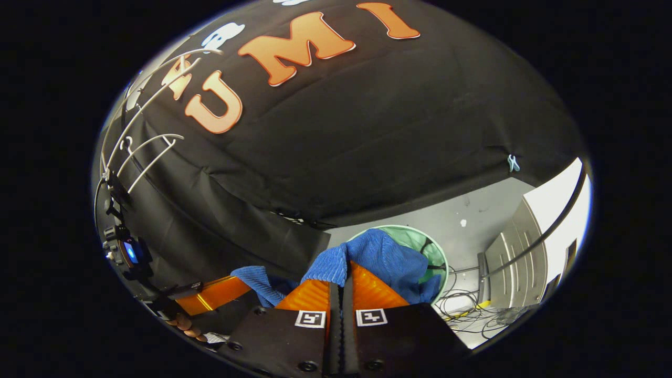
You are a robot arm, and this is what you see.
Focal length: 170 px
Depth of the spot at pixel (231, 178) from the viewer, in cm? 80.7 cm
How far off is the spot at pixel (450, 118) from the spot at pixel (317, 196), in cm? 85.7 cm
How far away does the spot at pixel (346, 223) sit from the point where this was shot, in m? 1.214 m
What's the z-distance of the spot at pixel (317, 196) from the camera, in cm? 98.4 cm
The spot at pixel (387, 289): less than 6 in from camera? yep
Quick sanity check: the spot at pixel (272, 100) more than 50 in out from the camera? nope
